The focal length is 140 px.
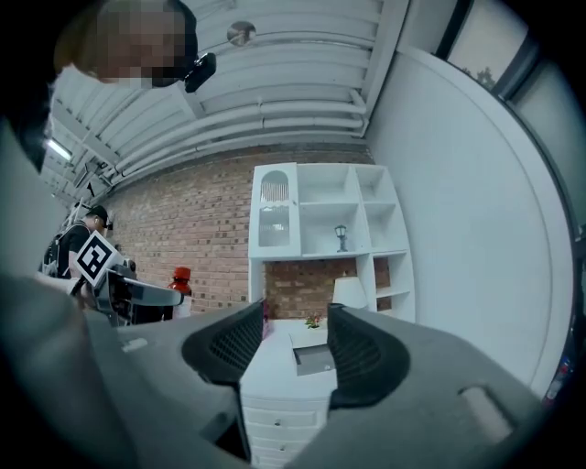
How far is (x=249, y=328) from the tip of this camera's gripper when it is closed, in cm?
3.7

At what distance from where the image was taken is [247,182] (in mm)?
1308

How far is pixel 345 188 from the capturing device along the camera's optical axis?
1.08 metres

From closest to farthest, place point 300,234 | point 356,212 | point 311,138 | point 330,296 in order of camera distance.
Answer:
point 300,234
point 356,212
point 330,296
point 311,138

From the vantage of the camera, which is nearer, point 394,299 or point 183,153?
point 394,299

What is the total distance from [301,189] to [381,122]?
117.0cm

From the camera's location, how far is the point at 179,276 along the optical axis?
193 mm

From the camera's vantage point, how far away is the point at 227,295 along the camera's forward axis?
1004 millimetres

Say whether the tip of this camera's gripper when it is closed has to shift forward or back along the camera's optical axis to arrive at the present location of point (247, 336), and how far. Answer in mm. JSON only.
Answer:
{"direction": "back", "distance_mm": 25}

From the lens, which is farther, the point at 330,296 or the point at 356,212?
the point at 330,296

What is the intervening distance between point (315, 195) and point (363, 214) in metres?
0.46

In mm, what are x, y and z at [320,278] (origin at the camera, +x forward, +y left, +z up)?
(1023, -197, -366)

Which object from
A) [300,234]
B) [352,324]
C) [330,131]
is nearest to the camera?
[352,324]

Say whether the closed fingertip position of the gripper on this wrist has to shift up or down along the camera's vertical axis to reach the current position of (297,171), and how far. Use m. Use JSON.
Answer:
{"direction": "up", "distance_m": 0.468}

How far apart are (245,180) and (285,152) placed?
0.55 m

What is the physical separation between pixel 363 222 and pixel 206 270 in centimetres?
128.3

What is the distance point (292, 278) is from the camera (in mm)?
1030

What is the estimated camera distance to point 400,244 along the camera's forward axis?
0.81 m

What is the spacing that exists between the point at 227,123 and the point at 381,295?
2100mm

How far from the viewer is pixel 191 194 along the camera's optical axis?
1.30m

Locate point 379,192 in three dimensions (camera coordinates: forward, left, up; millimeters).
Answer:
(1039, -718, 325)

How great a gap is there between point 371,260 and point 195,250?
4.652 ft

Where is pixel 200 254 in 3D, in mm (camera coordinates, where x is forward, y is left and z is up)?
(1107, 845, -207)

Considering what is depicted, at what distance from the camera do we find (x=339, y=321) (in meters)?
0.09

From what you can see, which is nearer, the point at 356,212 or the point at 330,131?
the point at 356,212

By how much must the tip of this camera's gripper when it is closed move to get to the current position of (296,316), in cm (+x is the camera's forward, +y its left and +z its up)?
(83.8, -2.1, -58.7)

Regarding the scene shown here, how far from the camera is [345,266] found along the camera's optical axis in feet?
3.42
